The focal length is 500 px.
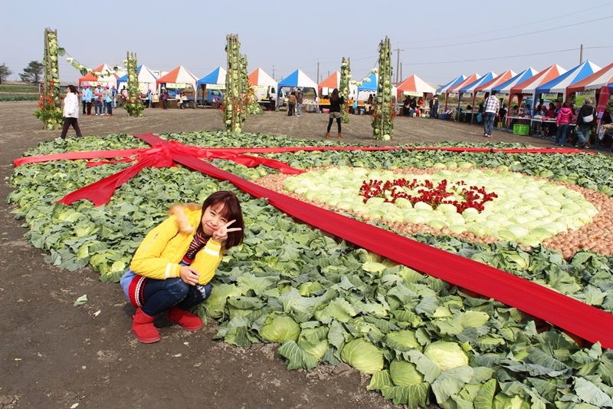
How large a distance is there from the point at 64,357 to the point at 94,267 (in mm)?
1640

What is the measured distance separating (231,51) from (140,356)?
16461 mm

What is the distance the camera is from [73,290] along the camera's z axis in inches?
180

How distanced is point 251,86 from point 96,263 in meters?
42.9

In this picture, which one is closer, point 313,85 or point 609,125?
point 609,125

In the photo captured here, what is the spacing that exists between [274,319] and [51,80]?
19786 millimetres

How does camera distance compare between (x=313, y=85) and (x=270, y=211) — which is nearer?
(x=270, y=211)

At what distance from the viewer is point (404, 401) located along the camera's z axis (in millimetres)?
2977

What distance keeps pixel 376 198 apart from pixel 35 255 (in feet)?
14.5

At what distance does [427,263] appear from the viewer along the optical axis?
433 cm

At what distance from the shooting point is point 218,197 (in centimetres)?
346

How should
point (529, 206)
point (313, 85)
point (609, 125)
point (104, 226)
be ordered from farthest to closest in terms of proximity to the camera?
1. point (313, 85)
2. point (609, 125)
3. point (529, 206)
4. point (104, 226)

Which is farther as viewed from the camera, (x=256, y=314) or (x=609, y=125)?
(x=609, y=125)

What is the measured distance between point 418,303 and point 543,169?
7.81 meters

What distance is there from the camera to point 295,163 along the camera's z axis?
403 inches

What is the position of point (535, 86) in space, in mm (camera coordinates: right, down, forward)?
(12715, -6560, 27953)

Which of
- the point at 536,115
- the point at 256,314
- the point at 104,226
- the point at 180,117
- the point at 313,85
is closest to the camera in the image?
the point at 256,314

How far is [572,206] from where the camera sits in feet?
23.8

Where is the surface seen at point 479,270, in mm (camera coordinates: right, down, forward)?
(1401, 534, 4078)

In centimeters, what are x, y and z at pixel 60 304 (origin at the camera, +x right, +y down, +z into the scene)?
(-210, 85, 430)

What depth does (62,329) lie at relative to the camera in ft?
12.7

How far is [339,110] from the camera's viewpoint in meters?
18.3

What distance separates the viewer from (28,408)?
2926mm
